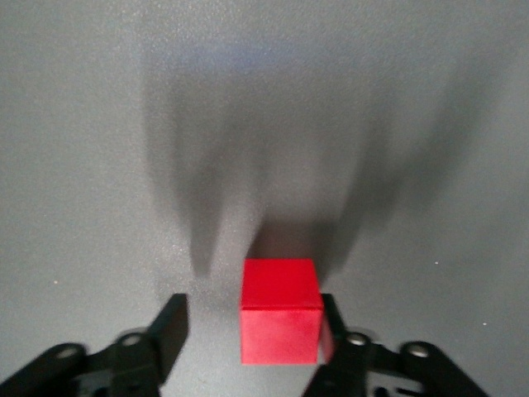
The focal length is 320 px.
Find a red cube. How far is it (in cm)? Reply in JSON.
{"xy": [282, 305], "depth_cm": 13.2}
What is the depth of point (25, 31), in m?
0.12
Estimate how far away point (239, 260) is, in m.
0.17
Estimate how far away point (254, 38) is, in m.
0.13
